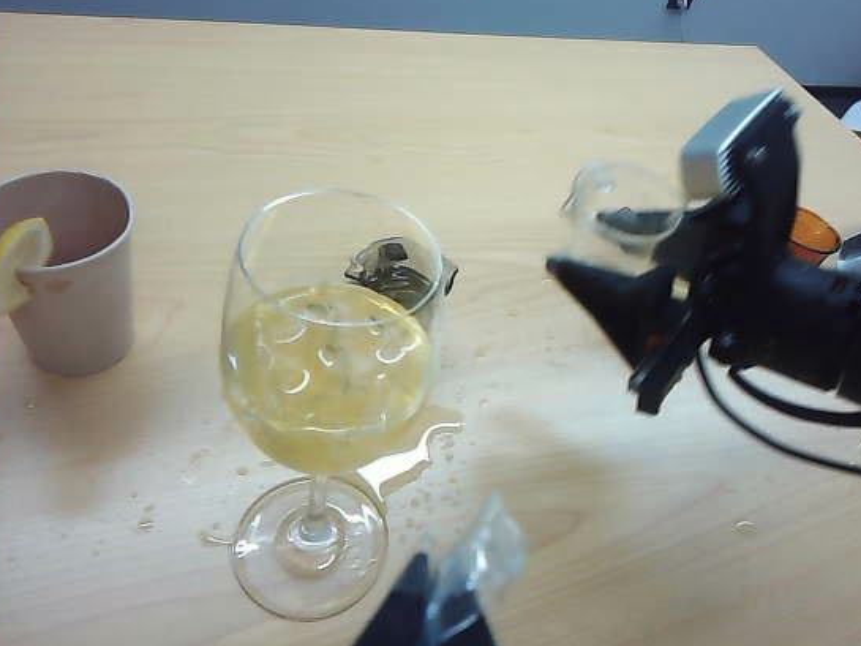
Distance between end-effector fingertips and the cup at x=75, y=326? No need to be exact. Around 35 cm, I'd say.
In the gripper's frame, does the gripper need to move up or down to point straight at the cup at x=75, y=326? It's down.
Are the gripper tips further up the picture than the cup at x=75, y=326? No.
